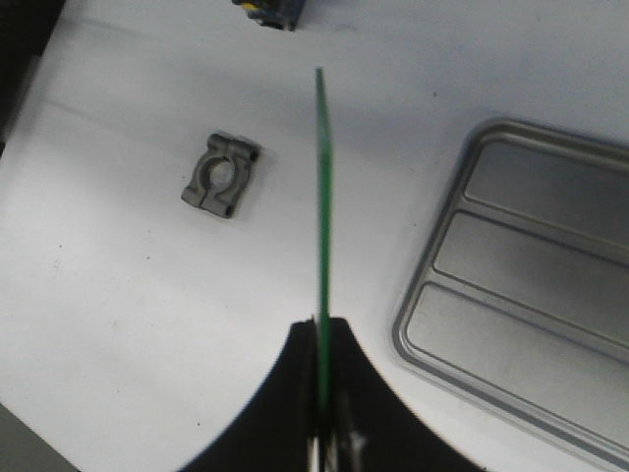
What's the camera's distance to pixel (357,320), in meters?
0.287 m.

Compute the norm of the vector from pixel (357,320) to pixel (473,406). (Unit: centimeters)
7.6 cm.

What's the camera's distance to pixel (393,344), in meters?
0.267 m.

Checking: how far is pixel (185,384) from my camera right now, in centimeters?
32.7 cm.

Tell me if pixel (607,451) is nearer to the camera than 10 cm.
No.

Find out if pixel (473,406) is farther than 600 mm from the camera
No.

